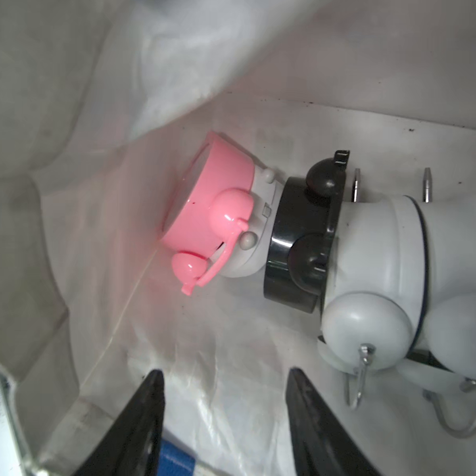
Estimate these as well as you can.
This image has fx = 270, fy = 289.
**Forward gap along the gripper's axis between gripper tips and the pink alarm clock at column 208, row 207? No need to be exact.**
12 cm

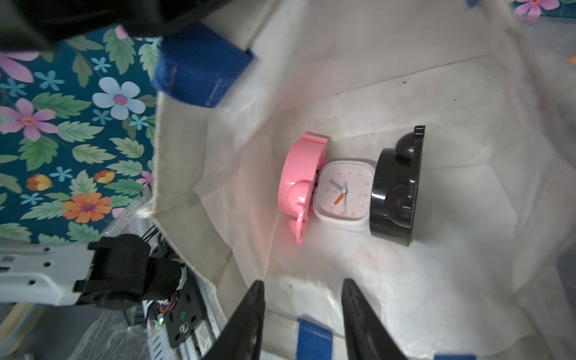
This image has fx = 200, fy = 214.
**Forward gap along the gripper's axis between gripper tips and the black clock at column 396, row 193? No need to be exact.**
10 cm

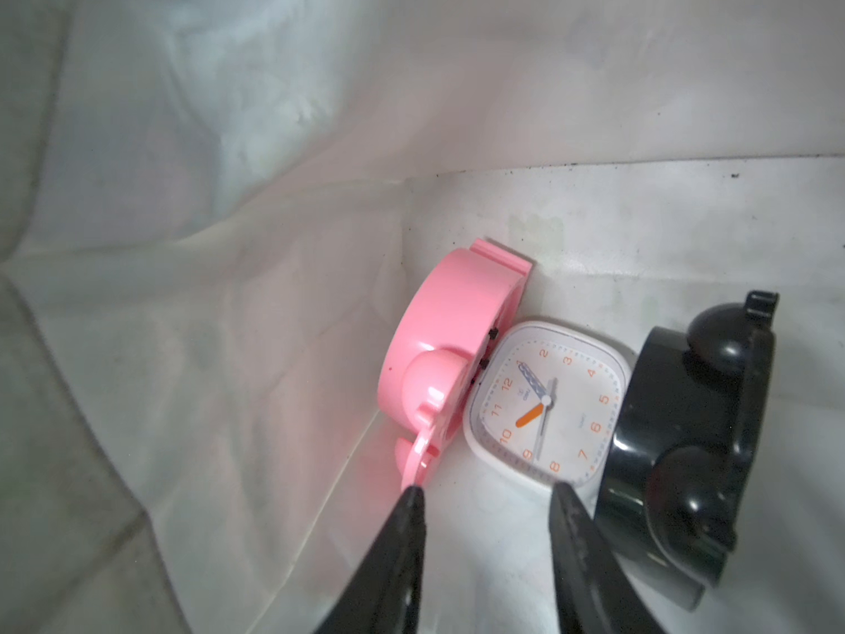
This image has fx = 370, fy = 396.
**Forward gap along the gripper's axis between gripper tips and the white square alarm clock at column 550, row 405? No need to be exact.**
10 cm

